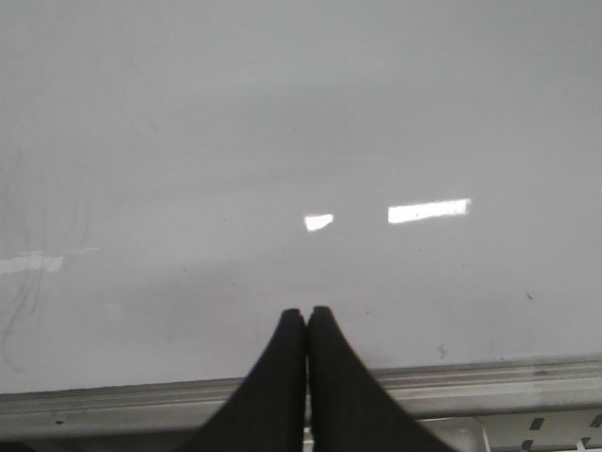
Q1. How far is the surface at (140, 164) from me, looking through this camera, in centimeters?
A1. Approx. 19.6cm.

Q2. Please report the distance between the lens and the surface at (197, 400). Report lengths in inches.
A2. Approx. 7.9in.

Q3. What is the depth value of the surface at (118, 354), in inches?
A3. Approx. 8.1in.

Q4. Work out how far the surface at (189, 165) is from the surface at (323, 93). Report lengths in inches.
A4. Approx. 2.5in.

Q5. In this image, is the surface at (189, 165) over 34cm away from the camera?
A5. No.

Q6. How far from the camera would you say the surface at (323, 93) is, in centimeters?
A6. Approx. 18.5cm.

